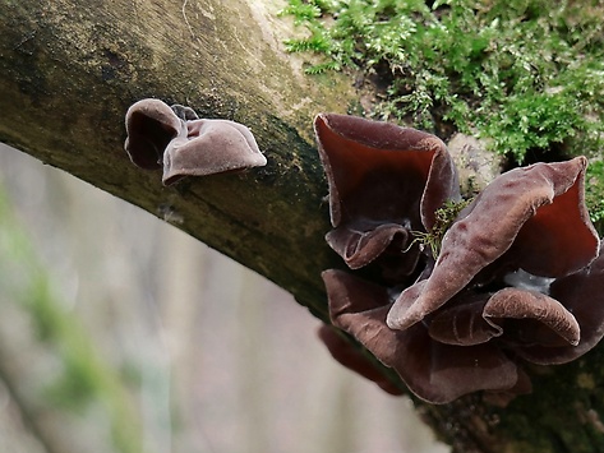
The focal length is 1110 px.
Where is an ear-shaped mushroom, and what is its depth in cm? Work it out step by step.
Pixel: (505, 223)
Endpoints: (387, 318), (581, 190)
Size in the image = √((581 − 387)² + (318 − 190)²) = 232 px
True size ≈ 6.5 cm
Distance = focal length × true size / size in the image = 1110 × 6.5 / 232 = 31.1 cm
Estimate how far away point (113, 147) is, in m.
0.33
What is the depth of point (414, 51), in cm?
35.8
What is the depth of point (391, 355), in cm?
33.4
